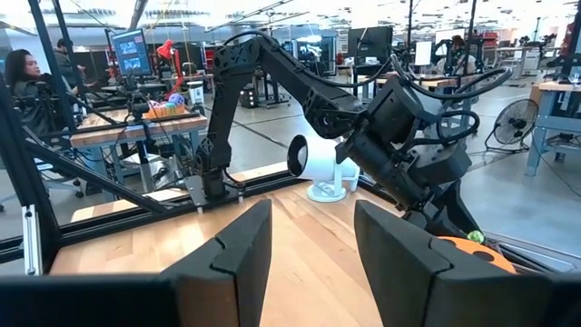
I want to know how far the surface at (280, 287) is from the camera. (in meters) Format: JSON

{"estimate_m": 0.479}

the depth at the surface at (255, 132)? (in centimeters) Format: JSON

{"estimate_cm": 461.2}

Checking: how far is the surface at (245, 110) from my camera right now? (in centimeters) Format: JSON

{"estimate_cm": 611.2}

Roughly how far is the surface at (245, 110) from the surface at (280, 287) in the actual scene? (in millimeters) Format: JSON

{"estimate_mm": 5837}

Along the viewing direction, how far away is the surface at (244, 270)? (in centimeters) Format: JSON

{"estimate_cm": 6.5}

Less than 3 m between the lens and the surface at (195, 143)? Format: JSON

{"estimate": true}

